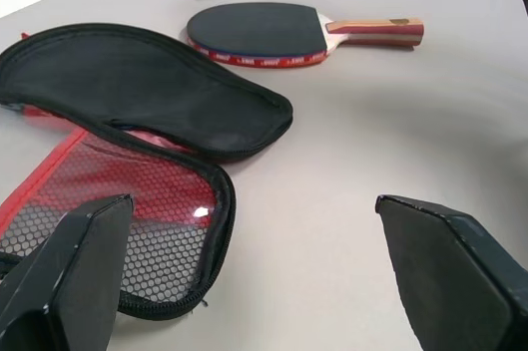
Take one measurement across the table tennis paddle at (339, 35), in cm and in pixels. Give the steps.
Real size ~ 24.2 cm
Endpoints: (188, 35), (422, 35)
Size in pixels = 422 - 188 = 234 px
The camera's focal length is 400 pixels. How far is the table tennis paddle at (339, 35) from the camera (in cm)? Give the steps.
Distance from the camera = focal length * real size / size in pixels = 400 * 24.2 / 234 = 41.4 cm
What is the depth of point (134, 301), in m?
0.179
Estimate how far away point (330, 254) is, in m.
0.219
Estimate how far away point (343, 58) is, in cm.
39.8
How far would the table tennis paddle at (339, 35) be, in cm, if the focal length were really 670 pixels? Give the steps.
Distance from the camera = focal length * real size / size in pixels = 670 * 24.2 / 234 = 69.3 cm
